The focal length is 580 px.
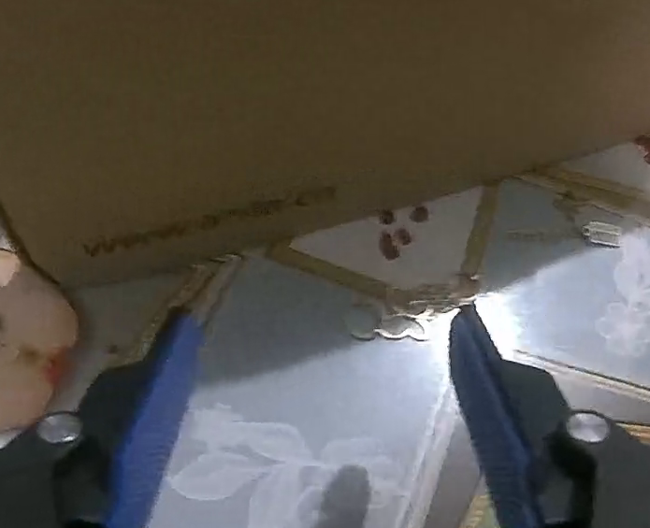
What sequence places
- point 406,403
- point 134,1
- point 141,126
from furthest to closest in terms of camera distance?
1. point 406,403
2. point 141,126
3. point 134,1

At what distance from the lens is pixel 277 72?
0.121 m

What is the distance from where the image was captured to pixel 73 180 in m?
0.127

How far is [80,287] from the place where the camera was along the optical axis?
0.549 feet

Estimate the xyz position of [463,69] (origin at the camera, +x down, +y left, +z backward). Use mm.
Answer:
(-51, -37, -144)

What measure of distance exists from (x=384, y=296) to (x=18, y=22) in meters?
0.131

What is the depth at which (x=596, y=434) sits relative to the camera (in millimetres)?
77

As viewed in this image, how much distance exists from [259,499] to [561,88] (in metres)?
0.155

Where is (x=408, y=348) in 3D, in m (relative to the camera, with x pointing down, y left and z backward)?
(0.026, -0.025, -0.171)

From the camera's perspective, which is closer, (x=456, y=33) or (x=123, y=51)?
(x=123, y=51)

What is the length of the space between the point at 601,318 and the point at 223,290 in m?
0.127

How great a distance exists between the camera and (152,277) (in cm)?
17.4

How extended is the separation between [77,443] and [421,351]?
115 mm

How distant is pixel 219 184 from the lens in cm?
14.8

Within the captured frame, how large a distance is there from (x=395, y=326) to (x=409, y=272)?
21 millimetres

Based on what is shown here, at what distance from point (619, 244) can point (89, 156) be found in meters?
0.186

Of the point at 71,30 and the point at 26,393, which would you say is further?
the point at 26,393

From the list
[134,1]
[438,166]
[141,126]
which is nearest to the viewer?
[134,1]

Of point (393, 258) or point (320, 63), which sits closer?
point (320, 63)

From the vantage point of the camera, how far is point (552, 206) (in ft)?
0.680

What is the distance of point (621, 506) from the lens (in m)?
0.063

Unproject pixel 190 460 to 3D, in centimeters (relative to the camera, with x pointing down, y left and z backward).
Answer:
(5.4, 3.6, -14.6)

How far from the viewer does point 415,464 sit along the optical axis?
0.152 meters
